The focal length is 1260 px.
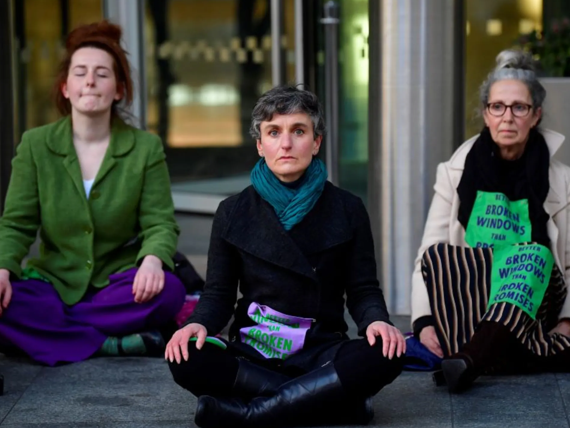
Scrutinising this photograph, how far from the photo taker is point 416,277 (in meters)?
4.92

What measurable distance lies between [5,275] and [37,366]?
0.37 metres

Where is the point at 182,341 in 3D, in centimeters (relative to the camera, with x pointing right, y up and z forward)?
(-32, -39, 390)

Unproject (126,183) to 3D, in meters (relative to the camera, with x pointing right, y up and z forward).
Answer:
(-0.65, 0.13, 5.15)

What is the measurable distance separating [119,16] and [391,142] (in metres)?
3.25

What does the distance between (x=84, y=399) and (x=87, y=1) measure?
213 inches

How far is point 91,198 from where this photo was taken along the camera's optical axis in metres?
5.13

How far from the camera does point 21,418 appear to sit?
13.9ft

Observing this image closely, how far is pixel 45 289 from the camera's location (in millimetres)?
5040

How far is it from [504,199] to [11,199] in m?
1.97

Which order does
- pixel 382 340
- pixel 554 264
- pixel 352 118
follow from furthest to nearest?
pixel 352 118, pixel 554 264, pixel 382 340

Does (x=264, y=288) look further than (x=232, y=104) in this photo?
No

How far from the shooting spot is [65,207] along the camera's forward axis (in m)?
5.11

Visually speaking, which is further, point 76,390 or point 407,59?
point 407,59

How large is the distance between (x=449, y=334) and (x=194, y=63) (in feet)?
13.9

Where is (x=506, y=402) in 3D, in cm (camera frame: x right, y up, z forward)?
(75, -64, 426)

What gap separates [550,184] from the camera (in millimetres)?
4829

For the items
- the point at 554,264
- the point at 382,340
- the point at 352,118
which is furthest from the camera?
the point at 352,118

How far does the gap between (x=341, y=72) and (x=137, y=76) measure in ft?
4.36

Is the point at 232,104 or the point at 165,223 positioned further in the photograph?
the point at 232,104

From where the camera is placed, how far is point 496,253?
4.69m

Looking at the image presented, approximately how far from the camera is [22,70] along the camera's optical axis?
9.84 meters

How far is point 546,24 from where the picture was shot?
851 centimetres
